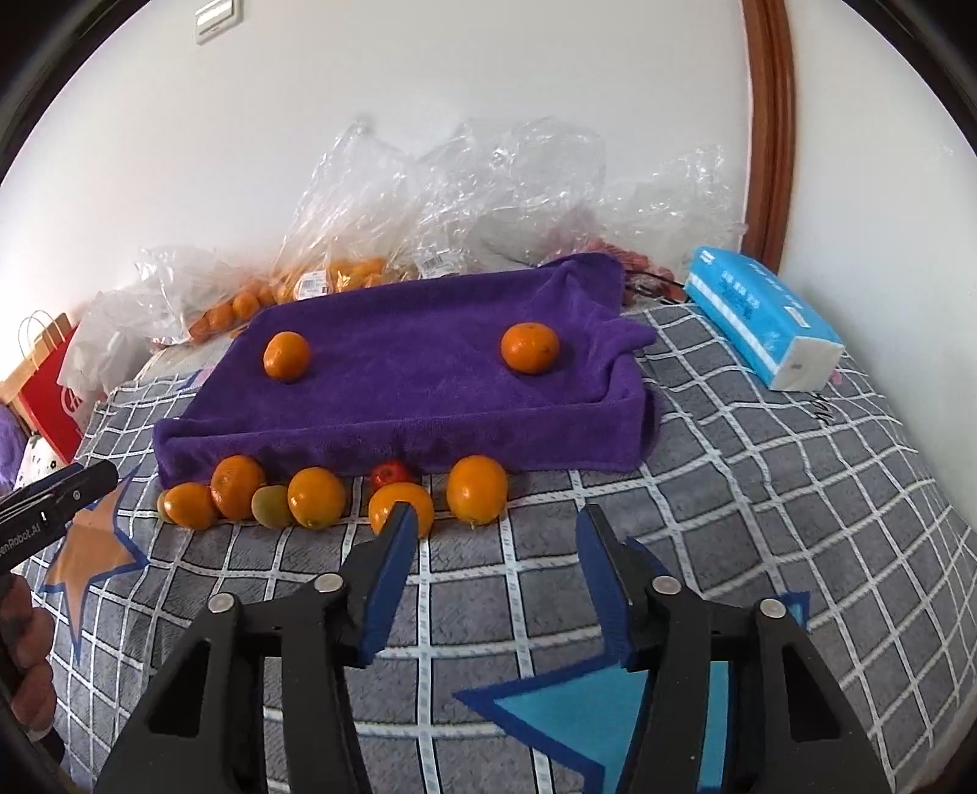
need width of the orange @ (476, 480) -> 29 mm.
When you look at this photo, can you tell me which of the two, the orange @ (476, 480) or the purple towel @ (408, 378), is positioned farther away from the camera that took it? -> The purple towel.
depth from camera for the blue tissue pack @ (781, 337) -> 214 mm.
